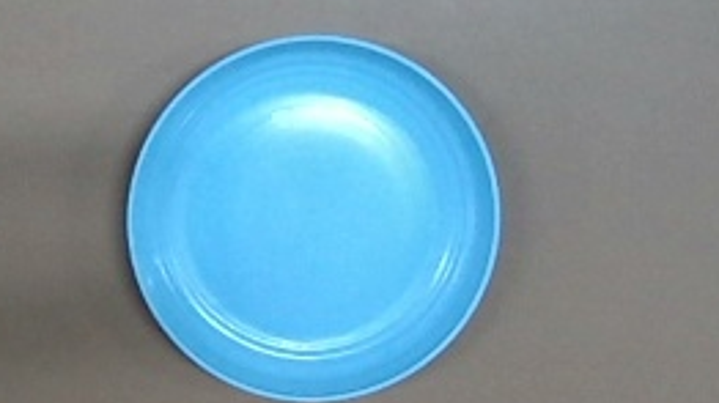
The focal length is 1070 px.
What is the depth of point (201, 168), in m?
0.573
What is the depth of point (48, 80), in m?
0.573
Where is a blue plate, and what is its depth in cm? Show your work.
Position in the image: (316, 217)
Opposite edges: (127, 219), (500, 219)
Size in the image = 500 − 127 = 373 px
Real size ≈ 19.6 cm
Depth = focal length × real size ÷ size in the image = 1070 × 19.6 ÷ 373 = 56.2 cm
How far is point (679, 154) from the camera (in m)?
0.577
